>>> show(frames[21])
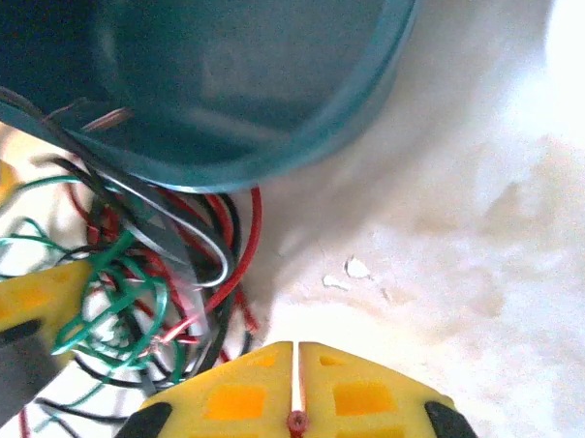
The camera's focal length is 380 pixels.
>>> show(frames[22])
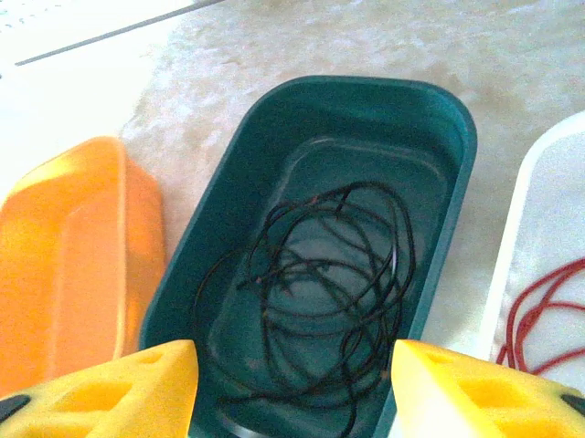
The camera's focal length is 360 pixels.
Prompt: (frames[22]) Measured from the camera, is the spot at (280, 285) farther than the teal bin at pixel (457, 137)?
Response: Yes.

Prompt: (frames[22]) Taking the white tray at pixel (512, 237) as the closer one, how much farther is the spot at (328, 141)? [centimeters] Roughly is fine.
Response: 13 cm.

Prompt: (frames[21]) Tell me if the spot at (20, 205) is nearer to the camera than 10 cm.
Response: No.

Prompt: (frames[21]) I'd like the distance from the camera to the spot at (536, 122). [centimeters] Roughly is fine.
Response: 12 cm.

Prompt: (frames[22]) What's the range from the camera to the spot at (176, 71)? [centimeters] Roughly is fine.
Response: 44 cm.

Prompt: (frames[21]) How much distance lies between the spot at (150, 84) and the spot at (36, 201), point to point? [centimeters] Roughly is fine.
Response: 10 cm.

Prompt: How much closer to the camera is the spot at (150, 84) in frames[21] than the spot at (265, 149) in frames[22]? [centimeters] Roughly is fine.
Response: 12 cm.

